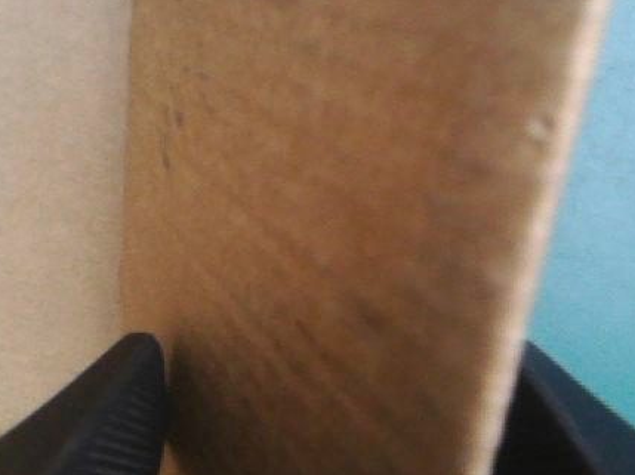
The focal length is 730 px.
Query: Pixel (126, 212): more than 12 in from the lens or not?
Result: No
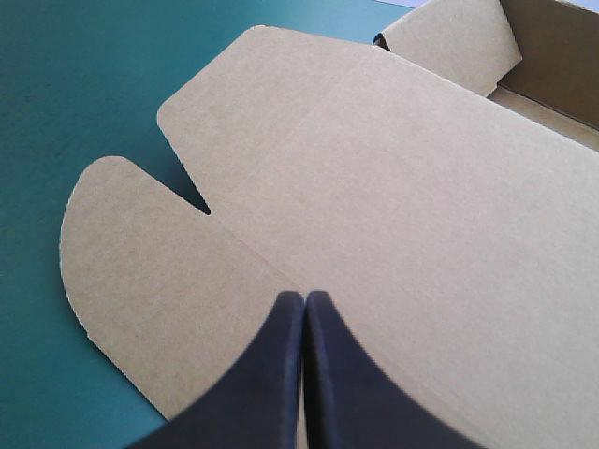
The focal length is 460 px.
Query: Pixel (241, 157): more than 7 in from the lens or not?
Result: Yes
